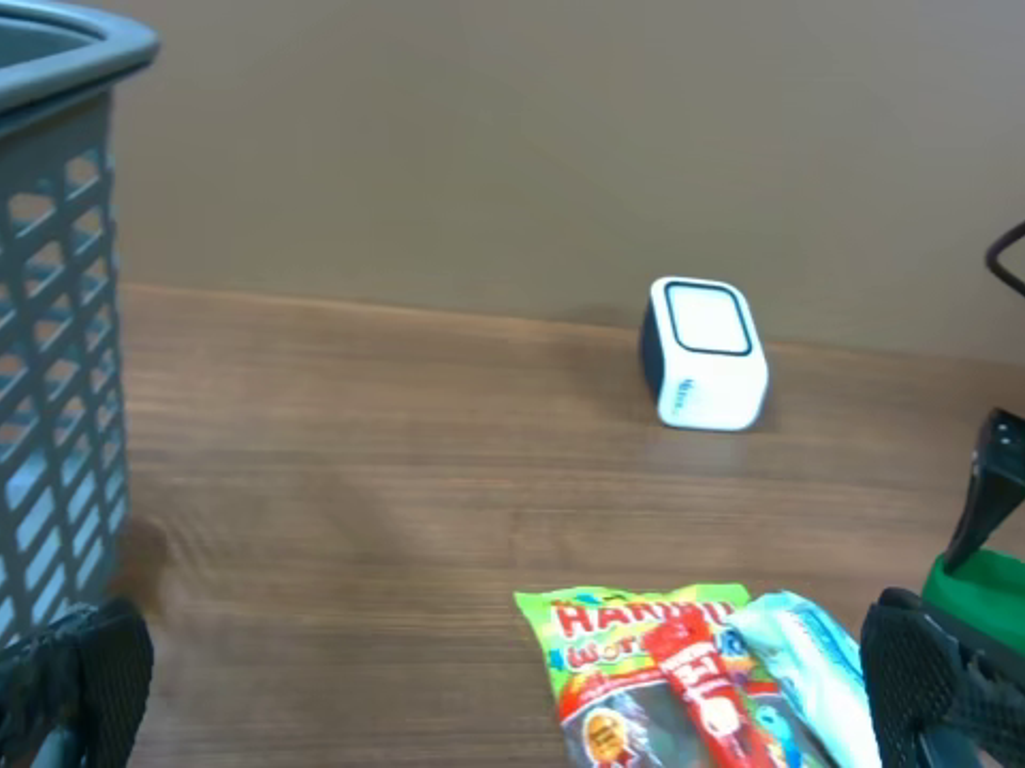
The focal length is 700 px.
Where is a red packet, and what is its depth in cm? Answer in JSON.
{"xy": [682, 649], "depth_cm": 35.2}
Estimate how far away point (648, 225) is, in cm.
66.2
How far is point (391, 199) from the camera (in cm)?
63.1
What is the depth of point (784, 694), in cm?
35.5
